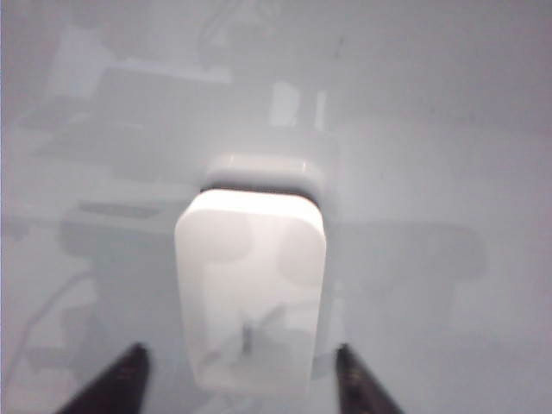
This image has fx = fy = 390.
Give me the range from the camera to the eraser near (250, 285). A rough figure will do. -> About 16 cm.
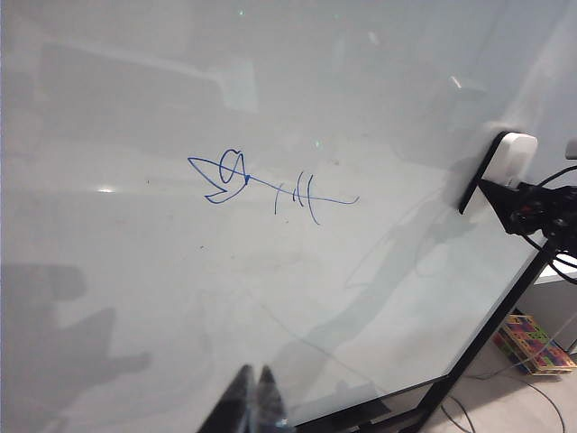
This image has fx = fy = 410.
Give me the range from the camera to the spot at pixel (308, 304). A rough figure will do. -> About 52 cm.
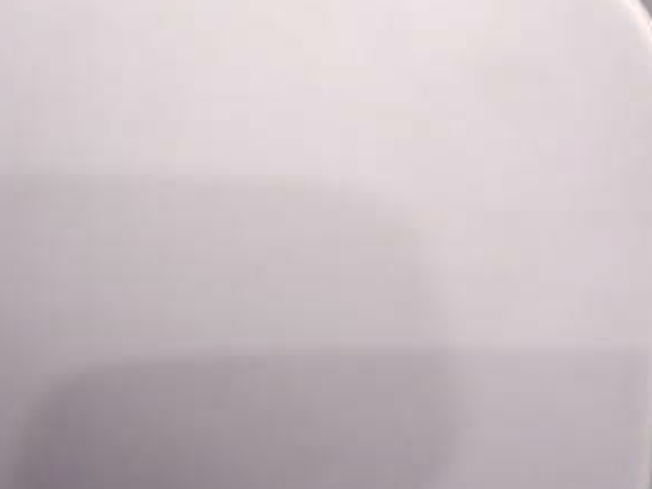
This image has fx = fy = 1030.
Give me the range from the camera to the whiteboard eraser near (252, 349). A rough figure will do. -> About 8 cm.
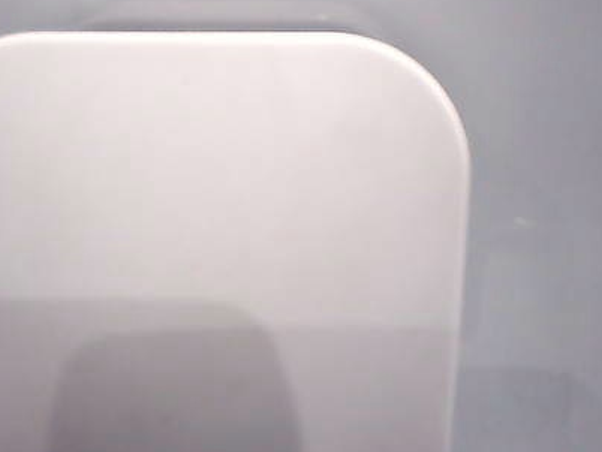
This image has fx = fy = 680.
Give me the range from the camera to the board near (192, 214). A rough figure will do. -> About 7 cm.
